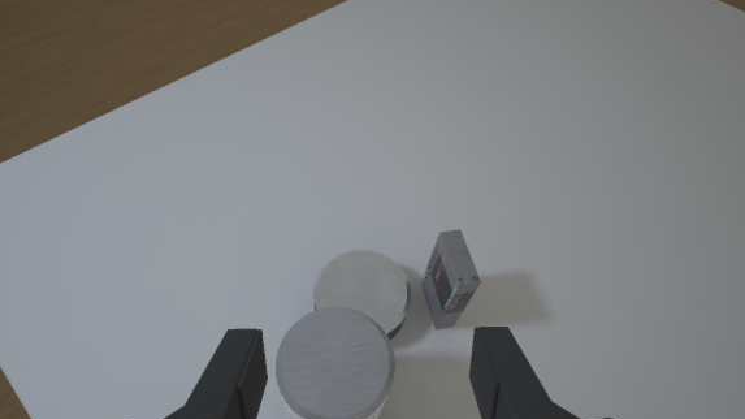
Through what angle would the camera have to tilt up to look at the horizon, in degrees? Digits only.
54
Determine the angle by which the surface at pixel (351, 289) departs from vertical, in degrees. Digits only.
90
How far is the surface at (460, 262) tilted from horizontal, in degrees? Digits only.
0
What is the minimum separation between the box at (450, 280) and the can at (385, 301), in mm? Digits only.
19
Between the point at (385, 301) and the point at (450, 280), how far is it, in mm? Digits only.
63
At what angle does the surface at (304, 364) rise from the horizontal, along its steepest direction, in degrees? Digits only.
0
